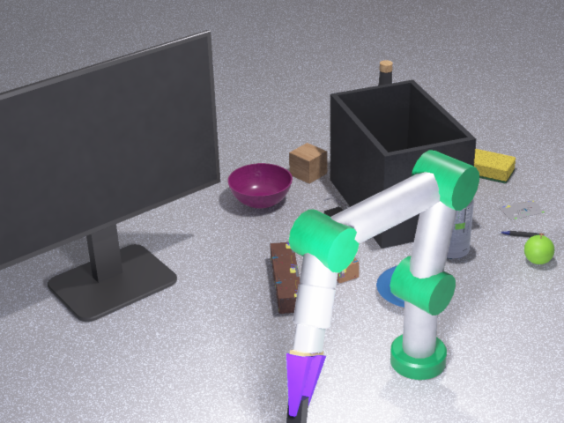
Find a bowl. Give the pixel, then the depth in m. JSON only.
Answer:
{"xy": [260, 184], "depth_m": 2.291}

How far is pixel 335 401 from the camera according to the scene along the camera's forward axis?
5.605 ft

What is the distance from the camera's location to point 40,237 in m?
1.847

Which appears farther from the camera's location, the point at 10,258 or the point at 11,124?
the point at 10,258

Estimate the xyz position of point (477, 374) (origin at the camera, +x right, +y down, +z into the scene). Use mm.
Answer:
(341, 285, 1756)

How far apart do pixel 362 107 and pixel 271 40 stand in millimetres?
865

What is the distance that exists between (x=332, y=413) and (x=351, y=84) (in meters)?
1.280

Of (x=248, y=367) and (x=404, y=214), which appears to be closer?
(x=404, y=214)

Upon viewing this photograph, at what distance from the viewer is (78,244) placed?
2127mm

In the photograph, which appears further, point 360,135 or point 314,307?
point 360,135

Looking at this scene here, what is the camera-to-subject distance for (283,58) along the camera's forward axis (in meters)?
2.913

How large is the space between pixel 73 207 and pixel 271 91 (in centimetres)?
99.1

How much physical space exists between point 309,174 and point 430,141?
28.7cm

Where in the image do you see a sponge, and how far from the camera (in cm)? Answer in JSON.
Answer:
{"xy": [494, 166], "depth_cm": 229.2}

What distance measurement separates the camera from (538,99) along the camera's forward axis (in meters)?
2.654

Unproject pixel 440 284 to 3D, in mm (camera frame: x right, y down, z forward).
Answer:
(260, 119, 1650)

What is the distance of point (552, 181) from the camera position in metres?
2.301

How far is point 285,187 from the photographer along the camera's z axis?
2.257 m

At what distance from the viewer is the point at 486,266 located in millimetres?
2026
